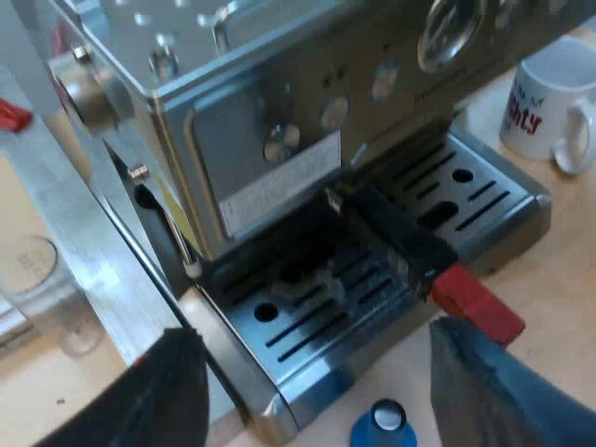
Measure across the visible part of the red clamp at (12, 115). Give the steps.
Real span ≈ 2.7 cm
Opposite edges: (6, 129), (17, 106)
Span in pixels = √((17 − 6)² + (129 − 106)²) = 25 px
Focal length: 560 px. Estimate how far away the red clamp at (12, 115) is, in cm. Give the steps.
Depth = focal length × real span ÷ span in pixels = 560 × 2.7 ÷ 25 = 60.5 cm
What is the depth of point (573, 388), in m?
0.457
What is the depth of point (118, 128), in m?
0.275
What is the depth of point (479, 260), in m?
0.474
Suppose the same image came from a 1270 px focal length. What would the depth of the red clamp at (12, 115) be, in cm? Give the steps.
Depth = focal length × real span ÷ span in pixels = 1270 × 2.7 ÷ 25 = 137.2 cm
